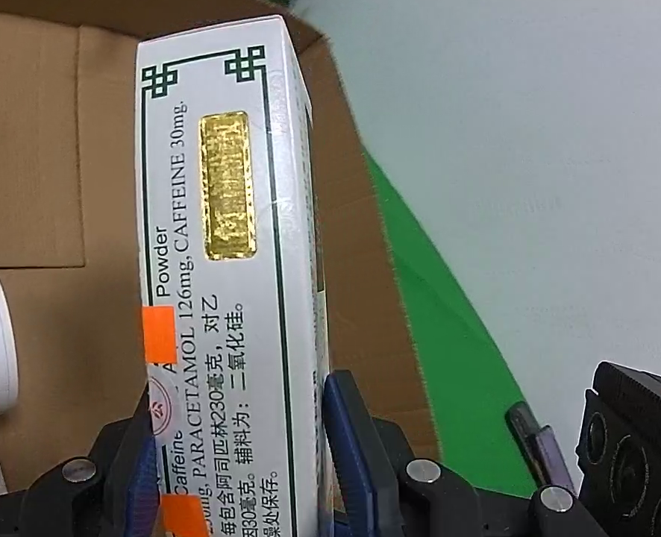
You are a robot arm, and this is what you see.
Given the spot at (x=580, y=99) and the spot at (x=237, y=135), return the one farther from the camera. spot at (x=580, y=99)
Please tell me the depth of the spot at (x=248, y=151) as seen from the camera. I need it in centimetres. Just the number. 9.5
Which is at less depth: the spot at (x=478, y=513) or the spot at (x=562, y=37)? spot at (x=478, y=513)
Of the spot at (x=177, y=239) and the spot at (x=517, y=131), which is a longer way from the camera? spot at (x=517, y=131)
